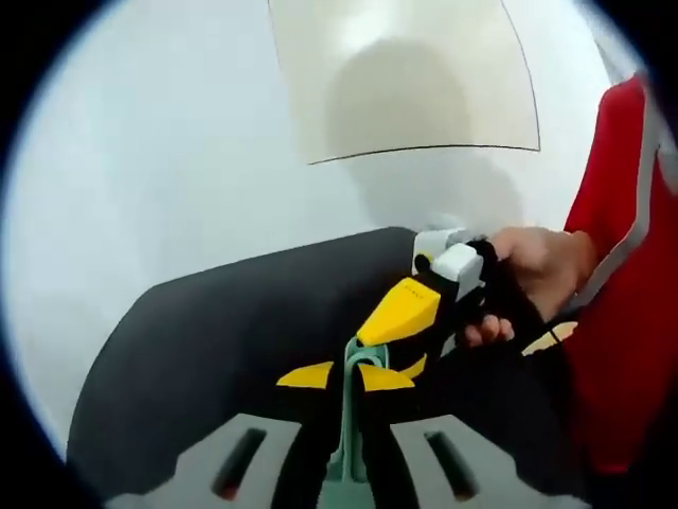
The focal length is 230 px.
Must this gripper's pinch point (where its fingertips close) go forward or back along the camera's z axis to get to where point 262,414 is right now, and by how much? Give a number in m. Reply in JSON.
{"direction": "back", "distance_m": 0.063}

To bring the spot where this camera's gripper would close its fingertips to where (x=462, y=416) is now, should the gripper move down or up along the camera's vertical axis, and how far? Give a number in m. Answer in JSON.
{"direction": "down", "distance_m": 0.068}

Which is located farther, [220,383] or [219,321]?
[219,321]

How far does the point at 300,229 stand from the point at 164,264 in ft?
1.237

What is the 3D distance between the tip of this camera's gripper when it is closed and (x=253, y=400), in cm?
12.6

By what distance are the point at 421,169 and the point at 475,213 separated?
17.5 centimetres

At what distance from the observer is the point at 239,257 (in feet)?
1.463

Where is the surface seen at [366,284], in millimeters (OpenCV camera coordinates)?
(25, 31, 297)

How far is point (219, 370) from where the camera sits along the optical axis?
0.665ft

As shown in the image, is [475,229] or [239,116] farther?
[475,229]

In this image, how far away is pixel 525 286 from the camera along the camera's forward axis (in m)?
0.145

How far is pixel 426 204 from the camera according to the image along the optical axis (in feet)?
1.425

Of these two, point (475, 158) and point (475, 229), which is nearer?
point (475, 158)

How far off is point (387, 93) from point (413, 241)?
0.280 meters

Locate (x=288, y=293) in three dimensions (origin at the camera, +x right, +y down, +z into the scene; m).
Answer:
(-0.084, 0.046, 0.312)

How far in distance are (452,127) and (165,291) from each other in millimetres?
735

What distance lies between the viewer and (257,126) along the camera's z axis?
0.328m

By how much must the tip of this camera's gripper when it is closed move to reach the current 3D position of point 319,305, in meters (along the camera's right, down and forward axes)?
(-0.032, 0.005, 0.152)

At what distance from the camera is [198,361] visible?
0.216 m

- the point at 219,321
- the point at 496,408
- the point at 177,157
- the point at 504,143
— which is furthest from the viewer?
the point at 504,143

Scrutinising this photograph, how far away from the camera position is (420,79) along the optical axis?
306mm

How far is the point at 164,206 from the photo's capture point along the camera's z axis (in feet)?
1.194

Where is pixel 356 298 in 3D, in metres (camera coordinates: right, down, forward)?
(0.012, 0.046, 0.276)

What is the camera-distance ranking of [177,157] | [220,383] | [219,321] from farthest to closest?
[177,157] > [219,321] > [220,383]

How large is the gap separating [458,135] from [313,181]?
31.4cm

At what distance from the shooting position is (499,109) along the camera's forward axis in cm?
33.6

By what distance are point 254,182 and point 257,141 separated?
80 millimetres
